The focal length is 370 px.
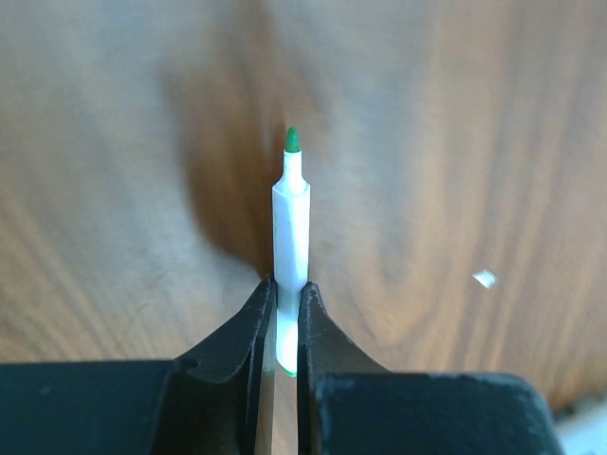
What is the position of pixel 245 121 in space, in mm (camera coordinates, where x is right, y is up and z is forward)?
(-21, 36, 120)

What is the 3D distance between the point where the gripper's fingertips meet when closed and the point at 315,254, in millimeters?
18

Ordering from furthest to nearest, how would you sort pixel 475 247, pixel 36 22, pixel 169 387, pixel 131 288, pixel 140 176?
pixel 475 247, pixel 131 288, pixel 140 176, pixel 36 22, pixel 169 387

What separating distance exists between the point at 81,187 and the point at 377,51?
0.349 ft

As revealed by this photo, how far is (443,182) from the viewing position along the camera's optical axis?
0.475ft

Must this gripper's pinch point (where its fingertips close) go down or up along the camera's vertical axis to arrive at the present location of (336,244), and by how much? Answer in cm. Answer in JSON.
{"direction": "up", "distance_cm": 1.9}

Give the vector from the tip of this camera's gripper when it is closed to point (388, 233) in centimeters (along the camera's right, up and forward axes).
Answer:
(4.1, 2.3, 0.4)

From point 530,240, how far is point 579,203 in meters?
0.026

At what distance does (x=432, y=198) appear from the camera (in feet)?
0.485

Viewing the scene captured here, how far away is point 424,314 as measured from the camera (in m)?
0.181

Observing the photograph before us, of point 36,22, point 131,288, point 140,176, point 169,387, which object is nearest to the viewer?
point 169,387

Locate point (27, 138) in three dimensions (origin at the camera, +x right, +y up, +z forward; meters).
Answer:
(-0.086, 0.028, 0.112)

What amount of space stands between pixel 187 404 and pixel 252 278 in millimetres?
104

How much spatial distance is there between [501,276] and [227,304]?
0.129 meters

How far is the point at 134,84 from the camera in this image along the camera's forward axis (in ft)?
0.359

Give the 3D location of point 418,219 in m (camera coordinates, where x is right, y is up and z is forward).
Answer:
(0.045, 0.005, 0.152)

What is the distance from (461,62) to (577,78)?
48mm

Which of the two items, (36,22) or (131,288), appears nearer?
(36,22)

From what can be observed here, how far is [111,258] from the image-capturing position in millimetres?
136

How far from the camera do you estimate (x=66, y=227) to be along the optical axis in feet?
0.419

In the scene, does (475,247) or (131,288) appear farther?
(475,247)

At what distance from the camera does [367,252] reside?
6.12 inches

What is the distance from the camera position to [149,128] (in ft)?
0.382

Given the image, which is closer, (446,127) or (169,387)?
(169,387)

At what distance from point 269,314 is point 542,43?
130mm

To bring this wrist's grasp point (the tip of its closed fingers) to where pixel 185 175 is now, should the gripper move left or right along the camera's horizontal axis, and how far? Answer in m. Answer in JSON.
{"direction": "left", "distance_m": 0.034}

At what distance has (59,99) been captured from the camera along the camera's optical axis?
0.354ft
